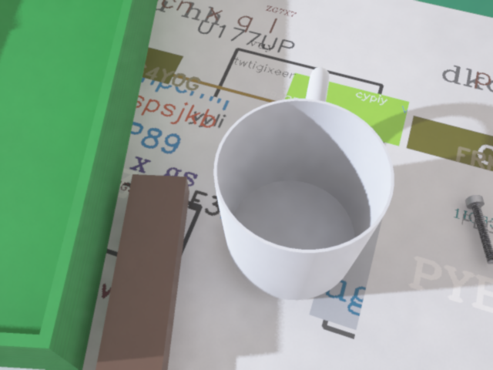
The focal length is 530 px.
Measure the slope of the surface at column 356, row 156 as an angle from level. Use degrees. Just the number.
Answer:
87
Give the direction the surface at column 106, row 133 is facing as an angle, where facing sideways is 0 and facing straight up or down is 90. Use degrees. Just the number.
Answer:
0
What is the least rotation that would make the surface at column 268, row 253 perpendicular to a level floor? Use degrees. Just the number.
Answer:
2
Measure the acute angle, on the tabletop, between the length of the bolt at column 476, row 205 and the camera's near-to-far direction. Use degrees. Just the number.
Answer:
3
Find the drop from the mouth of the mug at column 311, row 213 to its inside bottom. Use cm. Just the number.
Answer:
6.9
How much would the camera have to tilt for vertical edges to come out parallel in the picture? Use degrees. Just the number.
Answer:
60
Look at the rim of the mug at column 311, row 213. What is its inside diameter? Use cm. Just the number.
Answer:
7.6
